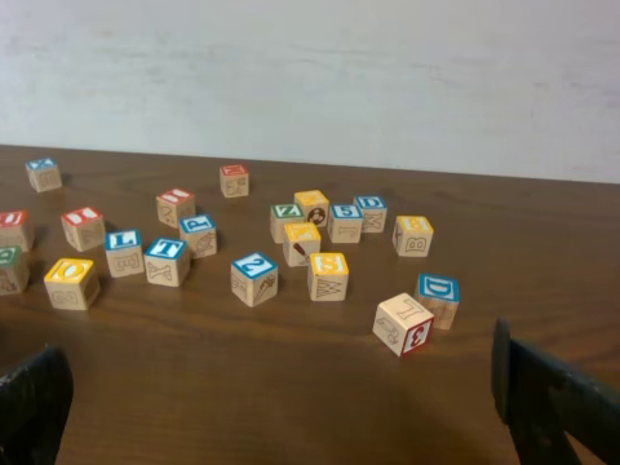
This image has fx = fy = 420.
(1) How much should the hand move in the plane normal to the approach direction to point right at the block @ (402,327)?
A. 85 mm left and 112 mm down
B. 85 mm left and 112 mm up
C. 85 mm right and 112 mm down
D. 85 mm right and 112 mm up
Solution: C
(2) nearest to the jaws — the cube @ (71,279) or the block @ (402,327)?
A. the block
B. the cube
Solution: A
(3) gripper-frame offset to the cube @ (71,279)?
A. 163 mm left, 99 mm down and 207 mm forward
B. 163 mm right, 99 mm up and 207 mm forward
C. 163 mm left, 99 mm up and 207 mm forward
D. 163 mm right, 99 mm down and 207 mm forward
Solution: A
